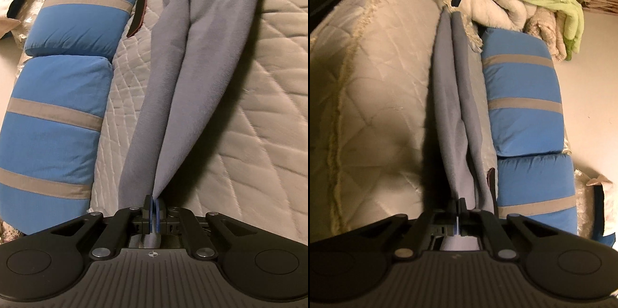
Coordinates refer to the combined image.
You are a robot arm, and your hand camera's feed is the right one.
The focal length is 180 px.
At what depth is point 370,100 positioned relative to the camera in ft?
0.471

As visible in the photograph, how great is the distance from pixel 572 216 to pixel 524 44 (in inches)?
29.54

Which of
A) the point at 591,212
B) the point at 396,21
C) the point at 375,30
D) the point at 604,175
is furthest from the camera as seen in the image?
the point at 604,175

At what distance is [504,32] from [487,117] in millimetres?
431

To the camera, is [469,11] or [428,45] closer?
[428,45]

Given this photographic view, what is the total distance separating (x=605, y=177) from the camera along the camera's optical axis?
2.294 feet

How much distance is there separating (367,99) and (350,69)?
36 mm

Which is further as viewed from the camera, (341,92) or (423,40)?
(423,40)

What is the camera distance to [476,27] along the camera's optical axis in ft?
2.219

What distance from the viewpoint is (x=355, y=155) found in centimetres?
12.7

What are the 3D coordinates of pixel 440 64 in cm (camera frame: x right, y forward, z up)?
(-3.6, 25.1, 14.2)

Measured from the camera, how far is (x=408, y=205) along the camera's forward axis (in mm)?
173

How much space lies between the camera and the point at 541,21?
2.001 ft

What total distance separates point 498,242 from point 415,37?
0.898ft

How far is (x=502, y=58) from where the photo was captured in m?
0.649

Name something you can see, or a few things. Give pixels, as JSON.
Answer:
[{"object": "plain pale wall", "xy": [605, 83]}]

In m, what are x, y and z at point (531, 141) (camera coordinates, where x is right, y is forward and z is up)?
(0.254, 0.626, 0.048)

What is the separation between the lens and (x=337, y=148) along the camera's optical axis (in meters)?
0.113
